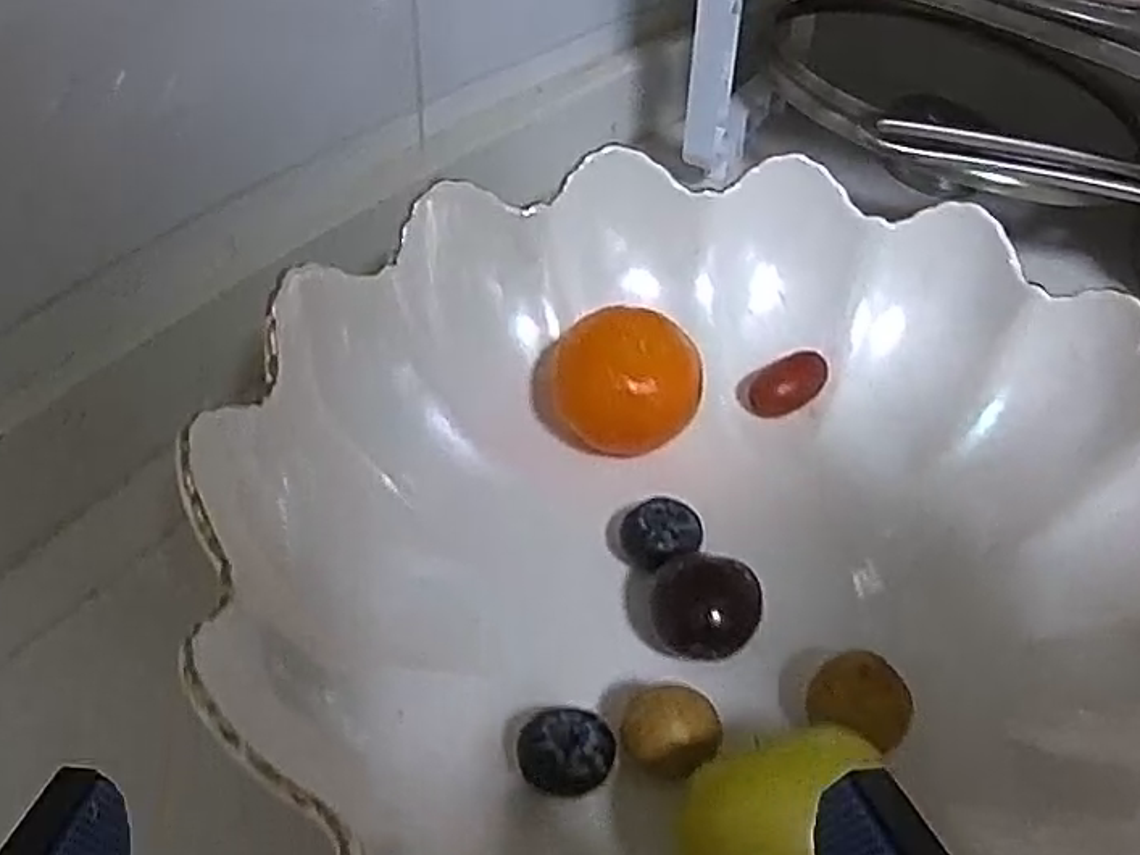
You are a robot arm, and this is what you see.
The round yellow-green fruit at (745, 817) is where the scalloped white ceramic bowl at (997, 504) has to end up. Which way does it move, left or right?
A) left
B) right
A)
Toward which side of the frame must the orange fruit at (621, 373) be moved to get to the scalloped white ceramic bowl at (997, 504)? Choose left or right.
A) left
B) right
B)
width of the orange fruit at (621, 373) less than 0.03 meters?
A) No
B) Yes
A)
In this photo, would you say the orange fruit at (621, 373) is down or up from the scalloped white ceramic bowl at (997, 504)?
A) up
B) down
A)
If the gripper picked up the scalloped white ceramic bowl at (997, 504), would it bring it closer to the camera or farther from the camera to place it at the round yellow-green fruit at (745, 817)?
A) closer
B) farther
A)
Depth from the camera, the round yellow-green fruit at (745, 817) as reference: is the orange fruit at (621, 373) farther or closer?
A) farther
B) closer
A)
